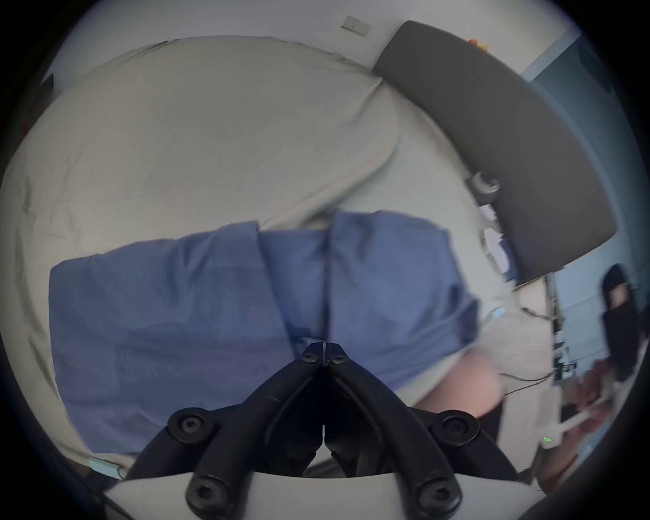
- depth reading for the spot at pixel (208, 218): 5.4 inches
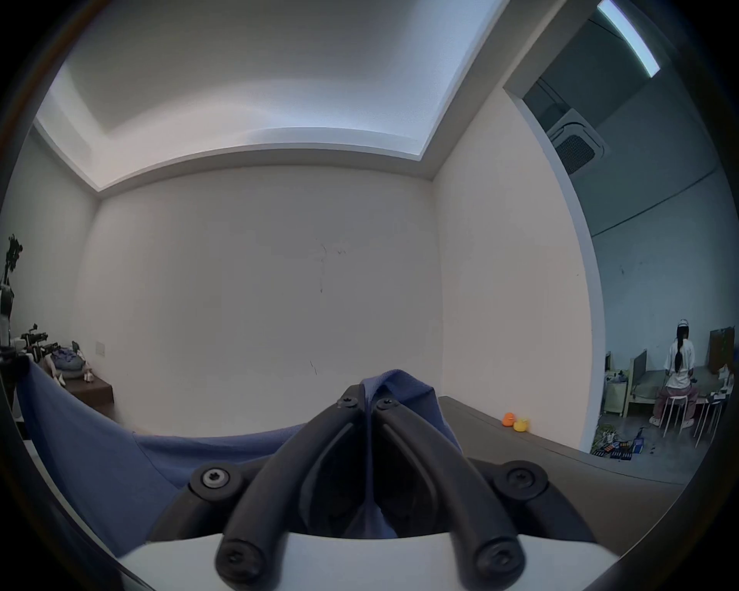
- depth reading for the spot at pixel (211, 226): 41.0 inches
